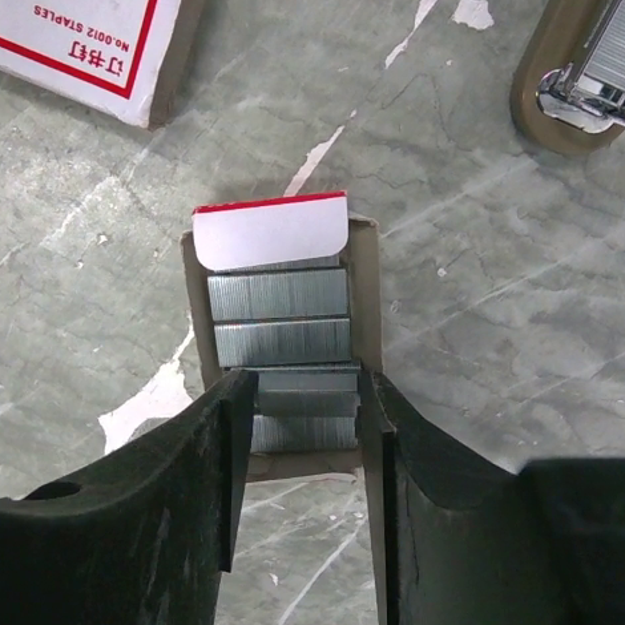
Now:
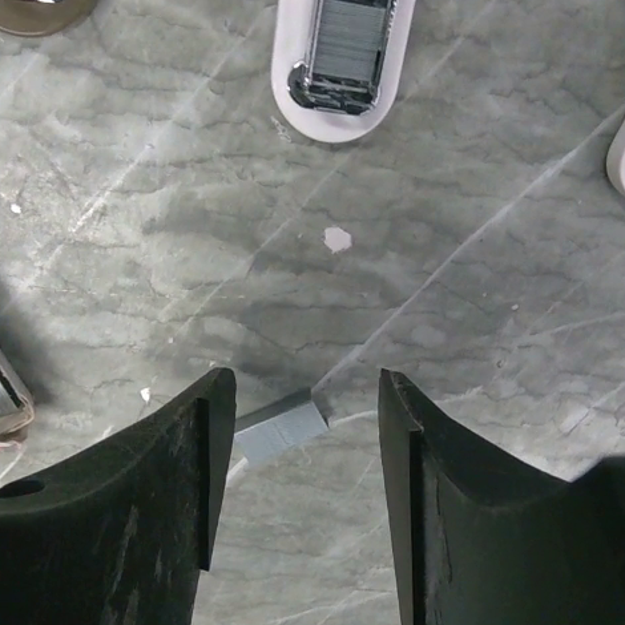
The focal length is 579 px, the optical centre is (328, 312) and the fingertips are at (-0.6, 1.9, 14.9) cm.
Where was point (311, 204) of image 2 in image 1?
out of view
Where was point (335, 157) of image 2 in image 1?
out of view
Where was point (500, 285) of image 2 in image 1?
out of view
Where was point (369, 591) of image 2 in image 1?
out of view
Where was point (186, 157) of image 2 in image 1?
[598, 271]
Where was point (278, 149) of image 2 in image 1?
out of view
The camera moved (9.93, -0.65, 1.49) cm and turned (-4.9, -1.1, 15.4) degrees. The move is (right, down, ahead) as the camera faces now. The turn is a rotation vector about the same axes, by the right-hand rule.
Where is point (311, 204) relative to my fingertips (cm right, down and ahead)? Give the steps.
Match in image 1: out of view, so can't triangulate
Depth by eye ≈ 14.1 cm
Right of the camera = (x - centre x) · depth / focal length = (311 - 328) · 14.1 / 579 = -0.4 cm
Down from the camera = (y - centre y) · depth / focal length = (204 - 312) · 14.1 / 579 = -2.6 cm
Offset = (right, down, depth) - fingertips = (-0.4, -2.6, 14.1) - (-0.6, 1.9, 14.9) = (0.2, -4.5, -0.8) cm
Would the fingertips close on that exact spot? no
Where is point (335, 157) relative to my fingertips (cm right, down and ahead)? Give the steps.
Match in image 1: out of view, so can't triangulate
Depth by eye ≈ 13.7 cm
Right of the camera = (x - centre x) · depth / focal length = (335 - 328) · 13.7 / 579 = 0.2 cm
Down from the camera = (y - centre y) · depth / focal length = (157 - 312) · 13.7 / 579 = -3.7 cm
Offset = (right, down, depth) - fingertips = (0.2, -3.7, 13.7) - (-0.6, 1.9, 14.9) = (0.8, -5.6, -1.2) cm
Would the fingertips close on that exact spot? no
